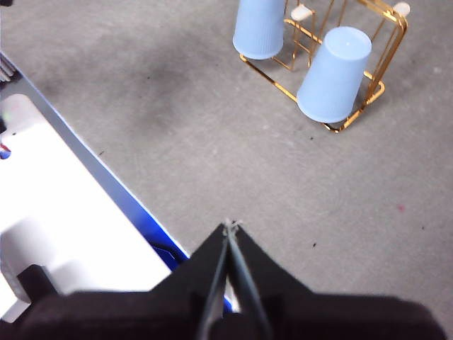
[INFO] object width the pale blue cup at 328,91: 0.065 m.
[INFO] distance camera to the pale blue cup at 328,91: 0.416 m.
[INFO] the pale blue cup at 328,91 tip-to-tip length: 0.126 m.
